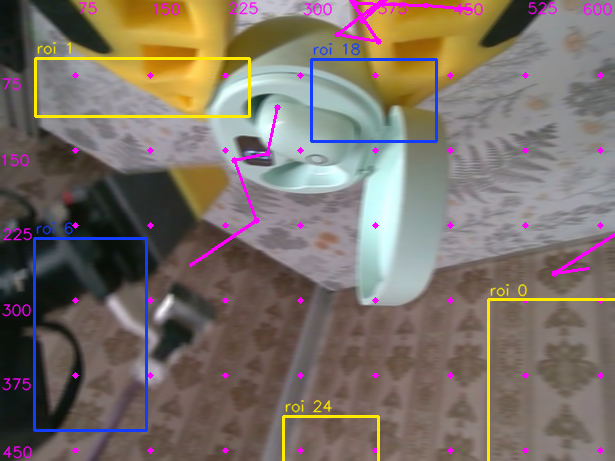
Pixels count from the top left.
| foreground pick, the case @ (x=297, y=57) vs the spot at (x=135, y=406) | case @ (x=297, y=57) |
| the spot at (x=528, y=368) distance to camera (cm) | 50.7 |
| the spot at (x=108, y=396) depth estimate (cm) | 68.9 |
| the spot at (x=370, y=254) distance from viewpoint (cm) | 10.9 |
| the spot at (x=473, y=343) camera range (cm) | 59.3 |
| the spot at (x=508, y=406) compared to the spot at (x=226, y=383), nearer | spot at (x=508, y=406) |
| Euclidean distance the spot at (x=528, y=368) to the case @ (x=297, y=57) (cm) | 58.0 |
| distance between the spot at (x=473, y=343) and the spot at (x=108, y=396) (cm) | 65.4 |
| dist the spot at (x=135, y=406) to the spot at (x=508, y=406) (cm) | 64.2 |
